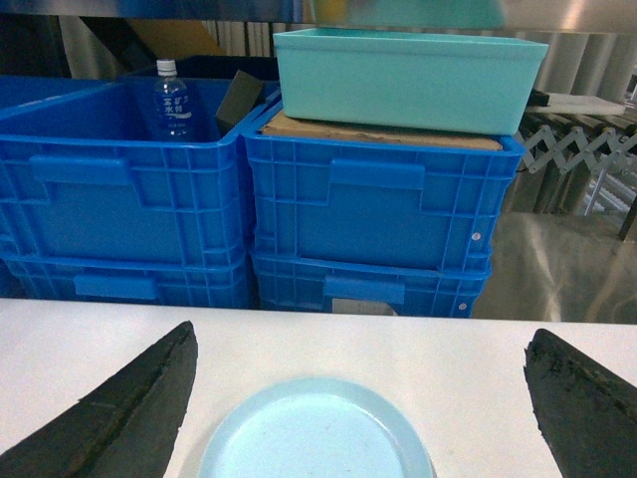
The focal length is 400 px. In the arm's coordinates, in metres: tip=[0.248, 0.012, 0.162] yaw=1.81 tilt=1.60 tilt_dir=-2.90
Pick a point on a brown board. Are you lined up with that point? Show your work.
Brown board: pixel (378, 132)
Where the gripper would land, going straight down: below the picture
Offset right in the picture ≈ 0.047 m
Offset up in the picture ≈ 0.415 m
Picture right, in the arm's axes = (cos(yaw), sin(yaw)) = (cos(1.81), sin(1.81)) = (-0.237, 0.972)
Picture up, in the arm's axes = (-sin(yaw), cos(yaw)) = (-0.972, -0.237)
Move = offset right × picture right + offset up × picture up = 0.047 × (-0.237, 0.972) + 0.415 × (-0.972, -0.237) = (-0.415, -0.053) m
Target = tip + move = (0.248, 0.012) + (-0.415, -0.053) = (-0.167, -0.041) m
Distance to move = √((-0.415)² + (-0.053)²) = 0.418 m
Lined up (within 0.02 m)? 0.418 ≥ 0.02, so no
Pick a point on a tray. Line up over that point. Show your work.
Tray: pixel (317, 431)
Where the gripper would land, going straight down: below the picture
Offset right in the picture ≈ -0.016 m
Offset up in the picture ≈ 0.157 m
Picture right, in the arm's axes = (cos(yaw), sin(yaw)) = (cos(1.81), sin(1.81)) = (-0.237, 0.972)
Picture up, in the arm's axes = (-sin(yaw), cos(yaw)) = (-0.972, -0.237)
Move = offset right × picture right + offset up × picture up = -0.016 × (-0.237, 0.972) + 0.157 × (-0.972, -0.237) = (-0.149, -0.053) m
Target = tip + move = (0.248, 0.012) + (-0.149, -0.053) = (0.099, -0.041) m
Distance to move = √((-0.149)² + (-0.053)²) = 0.158 m
Lined up before the move (within 0.02 m)? 0.158 ≥ 0.02, so no
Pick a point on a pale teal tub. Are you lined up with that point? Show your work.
Pale teal tub: pixel (408, 75)
Where the gripper would land, going straight down: below the picture
Offset right in the picture ≈ 0.077 m
Offset up in the picture ≈ 0.422 m
Picture right, in the arm's axes = (cos(yaw), sin(yaw)) = (cos(1.81), sin(1.81)) = (-0.237, 0.972)
Picture up, in the arm's axes = (-sin(yaw), cos(yaw)) = (-0.972, -0.237)
Move = offset right × picture right + offset up × picture up = 0.077 × (-0.237, 0.972) + 0.422 × (-0.972, -0.237) = (-0.428, -0.025) m
Target = tip + move = (0.248, 0.012) + (-0.428, -0.025) = (-0.180, -0.013) m
Distance to move = √((-0.428)² + (-0.025)²) = 0.429 m
Lined up (within 0.02 m)? 0.429 ≥ 0.02, so no
